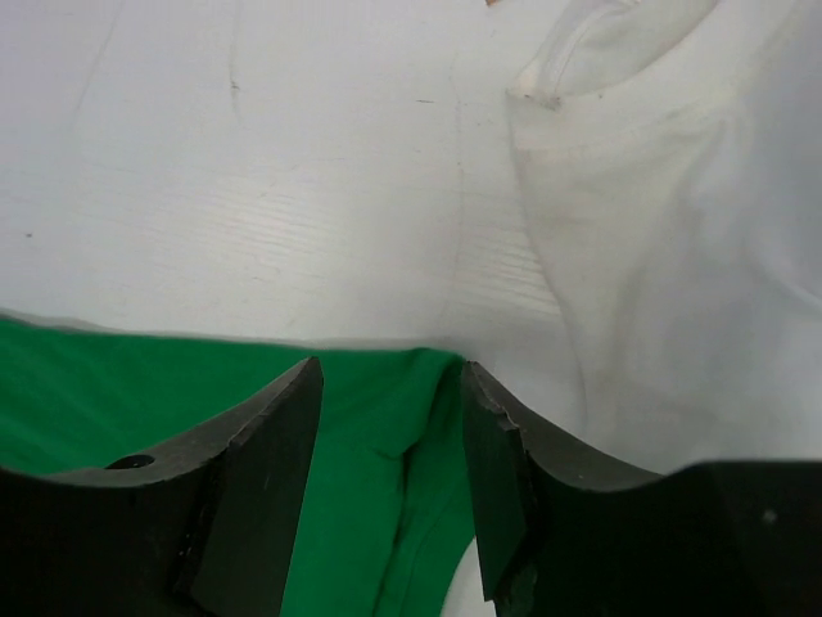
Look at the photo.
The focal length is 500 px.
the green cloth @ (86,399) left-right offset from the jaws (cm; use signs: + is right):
-18.7
